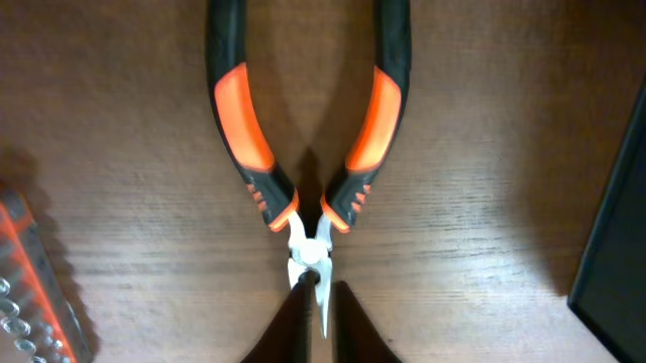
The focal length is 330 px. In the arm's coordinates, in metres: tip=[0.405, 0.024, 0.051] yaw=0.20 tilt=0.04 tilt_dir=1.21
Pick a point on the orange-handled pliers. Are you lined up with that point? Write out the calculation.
Orange-handled pliers: pixel (273, 190)
Spot straight below the gripper: (319, 214)
Error right in the picture ≈ -0.018 m
Error up in the picture ≈ 0.018 m
Picture right, in the arm's axes = (cos(yaw), sin(yaw)) = (cos(0.20), sin(0.20)) = (0.980, 0.199)
Picture up, in the arm's axes = (-sin(yaw), cos(yaw)) = (-0.199, 0.980)
Move = error right * picture right + error up * picture up = -0.018 * (0.980, 0.199) + 0.018 * (-0.199, 0.980) = (-0.021, 0.014) m
Target = tip + move = (0.405, 0.024) + (-0.021, 0.014) = (0.384, 0.038) m
Length of the move = sqrt((-0.021)^2 + 0.014^2) = 0.025 m
Lined up (within 0.02 m)? 0.025 >= 0.02, so no
